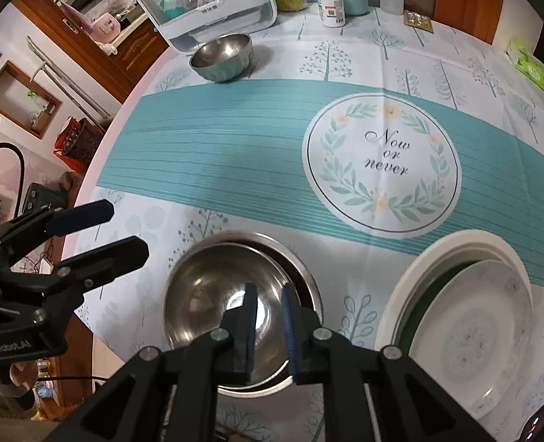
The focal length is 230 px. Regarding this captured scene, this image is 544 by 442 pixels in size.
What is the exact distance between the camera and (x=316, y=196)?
24.5cm

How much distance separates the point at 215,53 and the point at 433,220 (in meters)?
0.422

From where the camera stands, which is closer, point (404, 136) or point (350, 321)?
point (350, 321)

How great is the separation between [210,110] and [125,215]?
215mm

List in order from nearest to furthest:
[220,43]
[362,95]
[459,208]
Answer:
[459,208], [362,95], [220,43]

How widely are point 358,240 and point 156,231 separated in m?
0.253

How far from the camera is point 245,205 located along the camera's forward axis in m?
0.263

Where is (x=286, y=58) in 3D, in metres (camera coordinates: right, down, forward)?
(0.026, -0.286, 0.330)

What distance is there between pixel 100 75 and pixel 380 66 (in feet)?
4.238

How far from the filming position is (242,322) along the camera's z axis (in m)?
0.085

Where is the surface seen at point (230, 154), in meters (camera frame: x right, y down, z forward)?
(-0.055, -0.087, 0.291)

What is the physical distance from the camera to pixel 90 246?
32.4 centimetres

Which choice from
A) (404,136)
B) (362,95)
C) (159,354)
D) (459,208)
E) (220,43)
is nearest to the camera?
(159,354)

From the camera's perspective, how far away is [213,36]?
0.381 m

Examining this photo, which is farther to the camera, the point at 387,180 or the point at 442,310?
the point at 387,180

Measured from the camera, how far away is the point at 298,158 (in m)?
0.264

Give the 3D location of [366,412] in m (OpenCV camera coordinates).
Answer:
(0.024, 0.048, 0.039)

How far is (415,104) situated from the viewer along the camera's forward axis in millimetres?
248

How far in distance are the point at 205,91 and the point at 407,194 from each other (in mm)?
355

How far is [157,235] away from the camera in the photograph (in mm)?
284

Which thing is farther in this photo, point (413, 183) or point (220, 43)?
point (220, 43)

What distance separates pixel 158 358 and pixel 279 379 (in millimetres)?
128

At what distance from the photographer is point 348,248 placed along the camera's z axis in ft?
0.726
